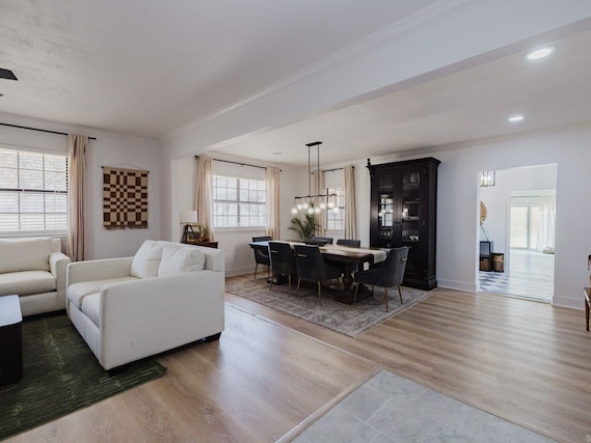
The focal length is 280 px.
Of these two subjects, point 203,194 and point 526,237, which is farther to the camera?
point 526,237

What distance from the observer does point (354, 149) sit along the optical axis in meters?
5.59

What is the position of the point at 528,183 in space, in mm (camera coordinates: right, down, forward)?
(5693, -941, 6892)

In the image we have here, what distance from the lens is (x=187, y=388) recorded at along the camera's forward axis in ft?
6.94

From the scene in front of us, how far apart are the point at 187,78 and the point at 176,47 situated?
21.6 inches

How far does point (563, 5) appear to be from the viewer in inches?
57.1

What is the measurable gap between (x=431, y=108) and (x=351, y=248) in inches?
94.3

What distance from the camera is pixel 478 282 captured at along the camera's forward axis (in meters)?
4.99

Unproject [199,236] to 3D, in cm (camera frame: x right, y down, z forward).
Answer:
(-181, 28, 537)

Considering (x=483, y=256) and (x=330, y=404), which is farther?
(x=483, y=256)

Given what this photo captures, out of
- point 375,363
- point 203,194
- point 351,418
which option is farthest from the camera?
point 203,194

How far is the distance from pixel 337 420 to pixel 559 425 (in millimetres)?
1375

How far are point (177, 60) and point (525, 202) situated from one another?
11.6 metres

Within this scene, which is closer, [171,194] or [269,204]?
[171,194]

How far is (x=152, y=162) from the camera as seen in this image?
5.20 metres

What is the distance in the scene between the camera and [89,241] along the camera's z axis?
4.56 meters

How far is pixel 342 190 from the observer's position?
702 cm

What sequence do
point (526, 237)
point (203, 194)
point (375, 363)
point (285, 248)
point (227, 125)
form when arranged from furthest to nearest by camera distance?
point (526, 237)
point (203, 194)
point (285, 248)
point (227, 125)
point (375, 363)

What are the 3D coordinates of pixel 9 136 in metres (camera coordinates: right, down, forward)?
(-3.97, -1.18, 3.95)

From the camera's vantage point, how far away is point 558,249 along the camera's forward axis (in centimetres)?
418

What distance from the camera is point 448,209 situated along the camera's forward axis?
5274mm

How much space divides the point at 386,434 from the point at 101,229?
4.91 meters

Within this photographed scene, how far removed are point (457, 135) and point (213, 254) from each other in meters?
4.22
